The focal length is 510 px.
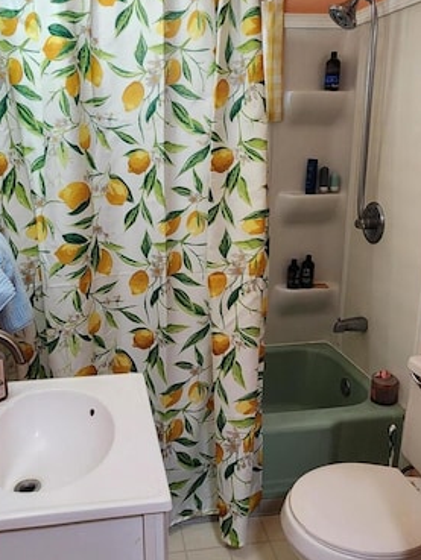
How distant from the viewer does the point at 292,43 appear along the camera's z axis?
2338 mm

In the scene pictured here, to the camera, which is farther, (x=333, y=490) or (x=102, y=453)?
(x=333, y=490)

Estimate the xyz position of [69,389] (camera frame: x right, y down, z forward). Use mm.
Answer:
(-374, 285, 1299)

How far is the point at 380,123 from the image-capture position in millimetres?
2193

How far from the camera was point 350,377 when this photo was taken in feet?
7.95

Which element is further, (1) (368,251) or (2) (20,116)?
(1) (368,251)

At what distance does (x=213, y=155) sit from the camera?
169 cm

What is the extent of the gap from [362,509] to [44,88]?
1543 millimetres

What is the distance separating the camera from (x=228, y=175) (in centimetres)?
170

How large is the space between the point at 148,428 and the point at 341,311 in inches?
66.9

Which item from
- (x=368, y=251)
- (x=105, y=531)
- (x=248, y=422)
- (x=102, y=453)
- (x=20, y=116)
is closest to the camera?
(x=105, y=531)

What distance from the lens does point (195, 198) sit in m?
1.70

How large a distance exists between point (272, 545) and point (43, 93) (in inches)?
69.8

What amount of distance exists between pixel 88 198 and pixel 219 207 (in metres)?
0.43

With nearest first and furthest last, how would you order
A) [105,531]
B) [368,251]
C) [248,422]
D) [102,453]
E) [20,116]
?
[105,531] → [102,453] → [20,116] → [248,422] → [368,251]

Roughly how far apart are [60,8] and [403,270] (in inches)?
60.0

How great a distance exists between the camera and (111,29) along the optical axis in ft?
5.06

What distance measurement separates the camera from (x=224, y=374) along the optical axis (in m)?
1.79

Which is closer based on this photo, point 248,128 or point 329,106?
point 248,128

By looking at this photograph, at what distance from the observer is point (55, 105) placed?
1514 mm

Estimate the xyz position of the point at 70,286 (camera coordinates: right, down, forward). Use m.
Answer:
(-0.47, 0.02, 1.64)

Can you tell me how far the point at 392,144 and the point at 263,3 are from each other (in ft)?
2.47

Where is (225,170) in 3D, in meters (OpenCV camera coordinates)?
(0.04, -0.36, 1.70)
